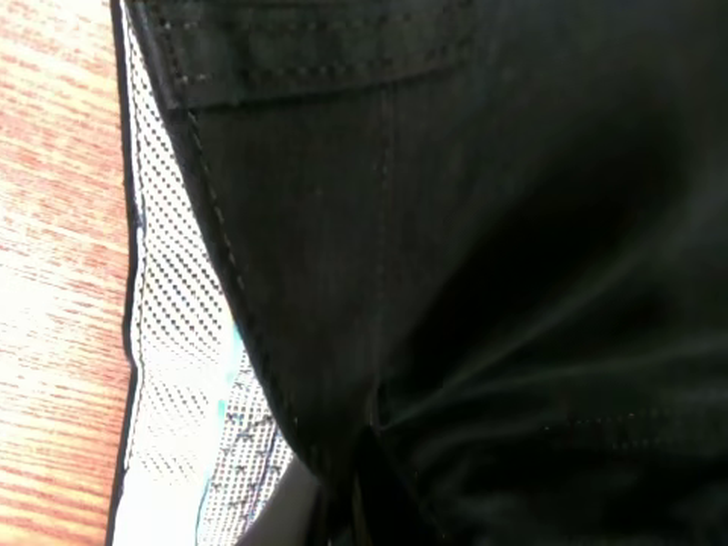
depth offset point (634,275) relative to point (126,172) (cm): 2.5
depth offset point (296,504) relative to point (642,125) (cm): -4.3
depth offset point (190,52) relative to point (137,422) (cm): -3.1
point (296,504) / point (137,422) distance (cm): 6.8
